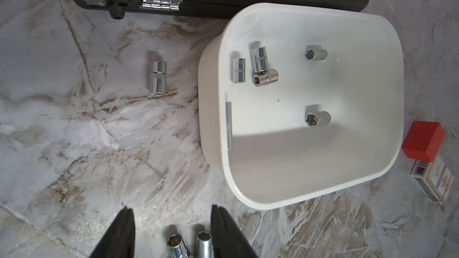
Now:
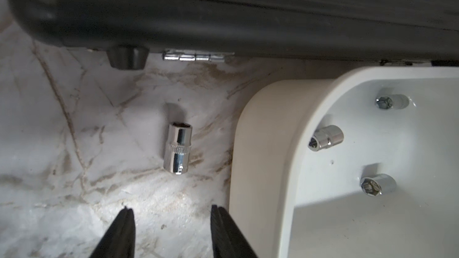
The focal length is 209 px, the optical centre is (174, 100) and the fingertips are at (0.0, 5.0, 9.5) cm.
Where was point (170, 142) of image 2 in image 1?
[152, 72]
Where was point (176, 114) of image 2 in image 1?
[155, 58]
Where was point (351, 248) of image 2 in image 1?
[300, 164]
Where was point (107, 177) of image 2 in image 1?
[110, 100]
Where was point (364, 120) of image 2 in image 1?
[299, 69]
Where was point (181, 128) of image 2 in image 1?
[159, 61]
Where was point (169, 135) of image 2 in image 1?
[151, 69]
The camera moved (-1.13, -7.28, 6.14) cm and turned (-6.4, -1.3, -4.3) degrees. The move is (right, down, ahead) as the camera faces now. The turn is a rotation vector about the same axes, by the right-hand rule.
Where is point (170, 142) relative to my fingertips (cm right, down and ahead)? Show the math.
Match in image 1: (152, 72)
Lens distortion: small
Corrected for the turn = (152, 72) rotated by (6.4, 1.3, 4.3) degrees = (159, 46)
Disparity in y = 46 - 142 = -96 px
Pixels from centre = 46 - 100 = -54 px
Depth = (focal length * move down - pixels from centre * move ahead) / disparity = (209 * (-7.28) - (-54) * 6.14) / (-96) = (-1521.52 - (-331.56)) / (-96) = -1189.96 / (-96) = 12.4 cm
Right of the camera ≈ -0.3 cm
Down from the camera ≈ 2.3 cm
Offset = (right, down, depth) - fingertips = (-0.3, 2.3, 12.4) - (0.0, 5.0, 9.5) = (-0.3, -2.7, 2.9) cm
Is that point where the fingertips would close? no
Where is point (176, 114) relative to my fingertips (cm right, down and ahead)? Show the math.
Match in image 1: (155, 58)
Lens distortion: small
Corrected for the turn = (155, 58) rotated by (6.4, 1.3, 4.3) degrees = (163, 32)
Disparity in y = 32 - 114 = -82 px
Pixels from centre = 32 - 100 = -68 px
Depth = (focal length * move down - pixels from centre * move ahead) / disparity = (209 * (-7.28) - (-68) * 6.14) / (-82) = (-1521.52 - (-417.52)) / (-82) = -1104 / (-82) = 13.5 cm
Right of the camera = (x - centre x) * depth / focal length = (176 - 174) * 13.5 / 209 = 0.1 cm
Down from the camera = (y - centre y) * depth / focal length = (114 - 100) * 13.5 / 209 = 0.9 cm
Offset = (right, down, depth) - fingertips = (0.1, 0.9, 13.5) - (0.0, 5.0, 9.5) = (0.1, -4.1, 4.0) cm
Is that point where the fingertips would close? no
